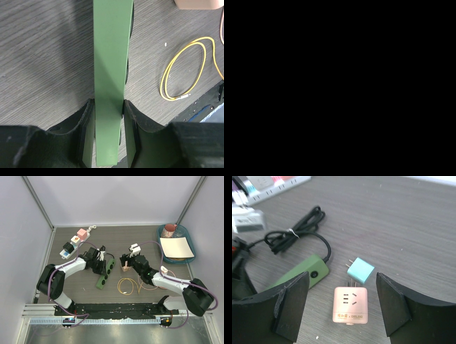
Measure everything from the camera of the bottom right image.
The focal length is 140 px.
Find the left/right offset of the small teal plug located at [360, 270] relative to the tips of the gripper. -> 35 mm right.
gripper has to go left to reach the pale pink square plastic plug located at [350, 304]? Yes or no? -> No.
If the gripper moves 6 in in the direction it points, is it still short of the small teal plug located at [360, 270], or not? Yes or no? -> No.
